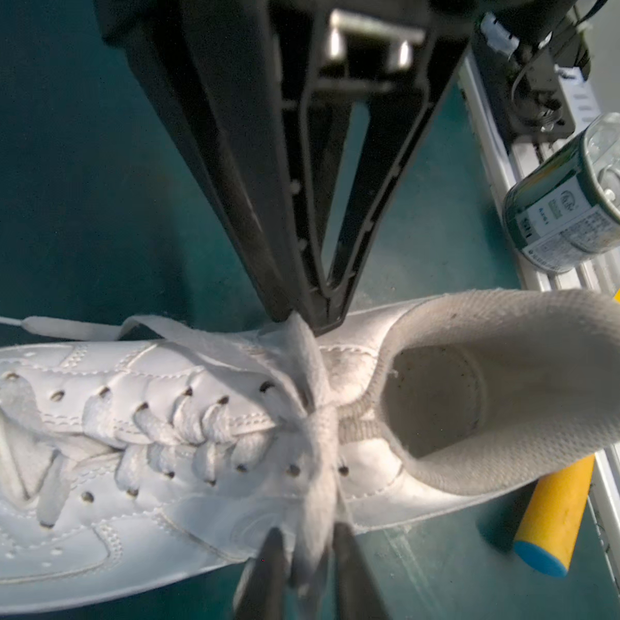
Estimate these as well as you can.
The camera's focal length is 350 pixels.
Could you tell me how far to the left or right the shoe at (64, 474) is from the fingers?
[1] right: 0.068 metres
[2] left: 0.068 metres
[2]
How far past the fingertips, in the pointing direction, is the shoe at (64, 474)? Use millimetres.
12 millimetres.
